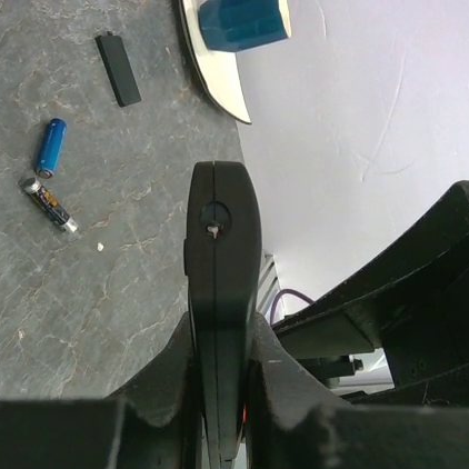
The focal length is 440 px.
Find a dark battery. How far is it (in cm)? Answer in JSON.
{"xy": [32, 186], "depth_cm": 25.2}
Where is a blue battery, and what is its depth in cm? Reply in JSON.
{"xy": [55, 132], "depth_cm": 27.7}
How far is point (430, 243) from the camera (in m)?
0.159
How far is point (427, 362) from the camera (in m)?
0.180
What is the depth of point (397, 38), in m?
0.665
